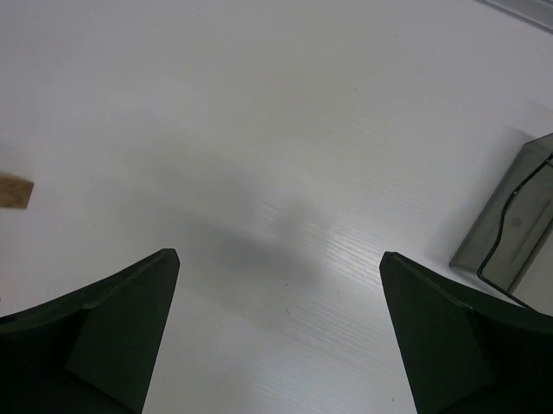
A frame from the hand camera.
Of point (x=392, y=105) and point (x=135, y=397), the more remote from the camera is point (x=392, y=105).
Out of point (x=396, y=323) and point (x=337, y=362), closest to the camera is point (x=396, y=323).
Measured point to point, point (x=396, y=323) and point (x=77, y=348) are four inches apart.
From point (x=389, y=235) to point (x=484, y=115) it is six inches.
